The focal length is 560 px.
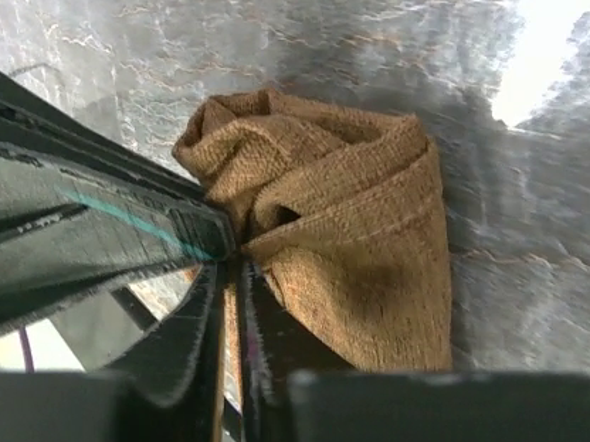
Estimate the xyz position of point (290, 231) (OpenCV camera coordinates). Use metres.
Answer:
(-0.001, 0.002, 0.125)

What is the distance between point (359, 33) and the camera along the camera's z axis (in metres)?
0.132

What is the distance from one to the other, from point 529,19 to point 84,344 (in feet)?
1.167

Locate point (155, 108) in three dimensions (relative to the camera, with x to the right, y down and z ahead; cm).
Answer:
(-5.4, -4.4, 20.8)

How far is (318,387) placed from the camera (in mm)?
39

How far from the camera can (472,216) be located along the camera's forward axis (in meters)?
0.130

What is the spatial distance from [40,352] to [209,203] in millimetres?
426

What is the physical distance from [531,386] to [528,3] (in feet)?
0.293

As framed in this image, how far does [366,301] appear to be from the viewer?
12.9 cm

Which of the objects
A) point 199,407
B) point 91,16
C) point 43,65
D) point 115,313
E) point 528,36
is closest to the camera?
point 199,407

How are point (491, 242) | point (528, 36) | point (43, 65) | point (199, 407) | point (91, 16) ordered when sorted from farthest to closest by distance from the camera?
point (43, 65) → point (91, 16) → point (491, 242) → point (528, 36) → point (199, 407)

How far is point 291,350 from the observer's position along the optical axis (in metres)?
0.087

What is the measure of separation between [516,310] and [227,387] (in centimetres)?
15.5

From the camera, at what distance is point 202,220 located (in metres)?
0.130

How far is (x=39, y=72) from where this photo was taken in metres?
0.279

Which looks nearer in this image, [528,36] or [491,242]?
[528,36]

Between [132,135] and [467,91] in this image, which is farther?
[132,135]

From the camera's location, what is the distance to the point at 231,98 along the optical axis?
0.144 meters

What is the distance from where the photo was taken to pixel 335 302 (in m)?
0.129

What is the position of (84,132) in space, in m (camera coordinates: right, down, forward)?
(-0.050, -0.021, 0.128)

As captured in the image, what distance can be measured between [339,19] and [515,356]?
0.090m

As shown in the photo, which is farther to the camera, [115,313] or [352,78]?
[115,313]
